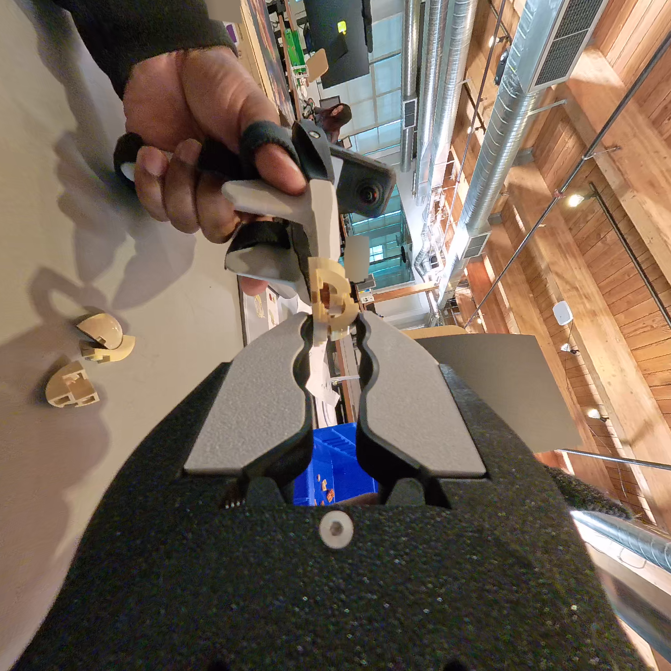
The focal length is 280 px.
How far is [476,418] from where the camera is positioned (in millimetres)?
76

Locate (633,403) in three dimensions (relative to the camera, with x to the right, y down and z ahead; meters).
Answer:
(2.944, 0.668, 2.782)

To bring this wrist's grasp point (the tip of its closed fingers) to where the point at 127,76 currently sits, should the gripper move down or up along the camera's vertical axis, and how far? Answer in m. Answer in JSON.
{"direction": "up", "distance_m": 0.152}

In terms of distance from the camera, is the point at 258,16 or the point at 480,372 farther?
the point at 480,372

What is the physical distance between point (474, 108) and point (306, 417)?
5.527m

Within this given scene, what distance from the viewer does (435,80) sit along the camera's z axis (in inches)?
183.24

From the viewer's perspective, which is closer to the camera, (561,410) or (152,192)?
(152,192)

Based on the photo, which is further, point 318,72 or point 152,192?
point 318,72

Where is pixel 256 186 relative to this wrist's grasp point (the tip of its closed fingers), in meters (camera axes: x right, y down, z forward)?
(-0.042, -0.070, 0.007)

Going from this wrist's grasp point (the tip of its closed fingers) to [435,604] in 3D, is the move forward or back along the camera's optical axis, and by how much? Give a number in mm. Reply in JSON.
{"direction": "back", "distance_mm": 102}

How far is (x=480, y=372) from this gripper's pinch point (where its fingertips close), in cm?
63.7

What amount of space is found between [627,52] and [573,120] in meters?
0.498

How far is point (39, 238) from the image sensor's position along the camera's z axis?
137 millimetres

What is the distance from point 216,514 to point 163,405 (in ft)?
0.548

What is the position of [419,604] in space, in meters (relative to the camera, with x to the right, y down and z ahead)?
(0.012, 0.040, 0.042)

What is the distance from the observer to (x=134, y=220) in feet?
0.652

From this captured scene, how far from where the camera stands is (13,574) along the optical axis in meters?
0.104

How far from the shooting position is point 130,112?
7.00 inches

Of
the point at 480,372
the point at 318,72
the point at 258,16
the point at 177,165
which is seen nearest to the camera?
the point at 177,165

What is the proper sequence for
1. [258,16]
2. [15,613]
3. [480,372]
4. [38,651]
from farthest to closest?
[480,372] > [258,16] > [15,613] > [38,651]

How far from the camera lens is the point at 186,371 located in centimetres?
21.7

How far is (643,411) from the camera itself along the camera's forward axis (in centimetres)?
274.5

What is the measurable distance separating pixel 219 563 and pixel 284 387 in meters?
0.045

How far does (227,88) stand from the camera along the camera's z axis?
164 mm

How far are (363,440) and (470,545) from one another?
3.1cm

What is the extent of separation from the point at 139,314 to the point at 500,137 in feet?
12.680

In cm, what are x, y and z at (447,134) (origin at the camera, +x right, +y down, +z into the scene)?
(199.1, -357.0, 498.9)
